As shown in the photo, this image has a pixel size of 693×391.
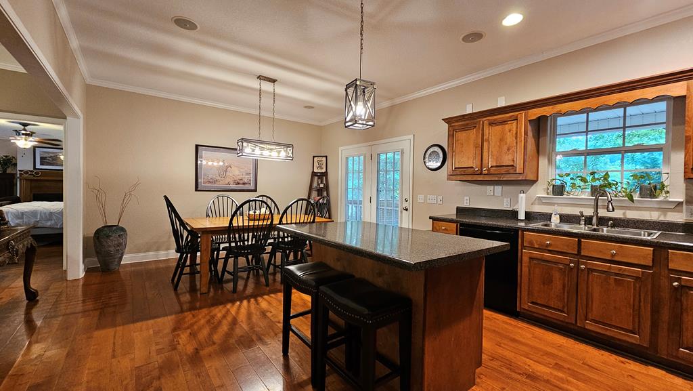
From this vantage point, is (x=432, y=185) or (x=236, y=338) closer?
(x=236, y=338)

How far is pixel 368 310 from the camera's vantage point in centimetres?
141

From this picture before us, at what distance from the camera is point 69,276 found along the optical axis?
143 inches

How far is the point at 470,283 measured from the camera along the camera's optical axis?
174 cm

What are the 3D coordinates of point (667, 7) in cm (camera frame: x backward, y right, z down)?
(-233, 246, -144)

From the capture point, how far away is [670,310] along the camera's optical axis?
2033 mm

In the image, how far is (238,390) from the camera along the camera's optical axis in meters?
1.78

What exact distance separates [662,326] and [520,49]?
2582mm

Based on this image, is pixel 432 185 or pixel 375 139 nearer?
pixel 432 185

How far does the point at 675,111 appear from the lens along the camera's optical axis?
245 cm

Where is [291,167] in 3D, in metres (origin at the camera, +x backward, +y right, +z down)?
(-6.09, -1.10, -0.57)

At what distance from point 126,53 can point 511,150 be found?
4.25 metres

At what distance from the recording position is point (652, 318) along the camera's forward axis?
210cm

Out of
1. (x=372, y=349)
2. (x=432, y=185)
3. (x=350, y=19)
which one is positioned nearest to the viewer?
(x=372, y=349)

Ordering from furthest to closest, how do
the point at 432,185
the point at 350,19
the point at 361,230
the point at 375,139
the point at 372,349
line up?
the point at 375,139
the point at 432,185
the point at 350,19
the point at 361,230
the point at 372,349

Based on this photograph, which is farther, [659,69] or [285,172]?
[285,172]

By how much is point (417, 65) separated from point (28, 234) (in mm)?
4368

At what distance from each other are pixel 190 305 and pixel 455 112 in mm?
3781

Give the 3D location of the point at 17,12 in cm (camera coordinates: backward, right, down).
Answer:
(-159, -172, -96)

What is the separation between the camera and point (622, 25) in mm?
2584

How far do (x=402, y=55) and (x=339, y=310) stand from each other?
278 cm

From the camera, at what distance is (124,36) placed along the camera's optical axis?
2.94 metres

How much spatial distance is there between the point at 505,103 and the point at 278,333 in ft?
10.9
